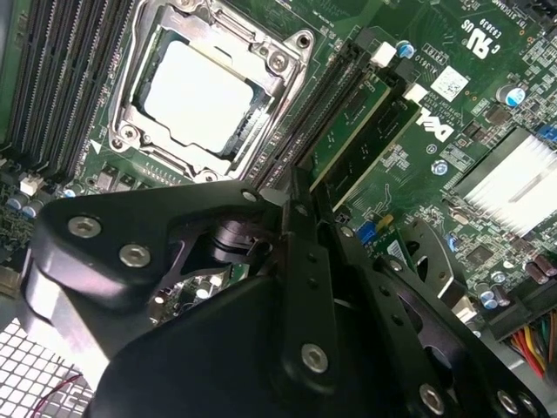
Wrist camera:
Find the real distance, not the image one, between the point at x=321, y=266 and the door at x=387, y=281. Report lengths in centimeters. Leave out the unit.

not visible

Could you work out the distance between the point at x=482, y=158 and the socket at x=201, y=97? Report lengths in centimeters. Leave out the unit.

14.4

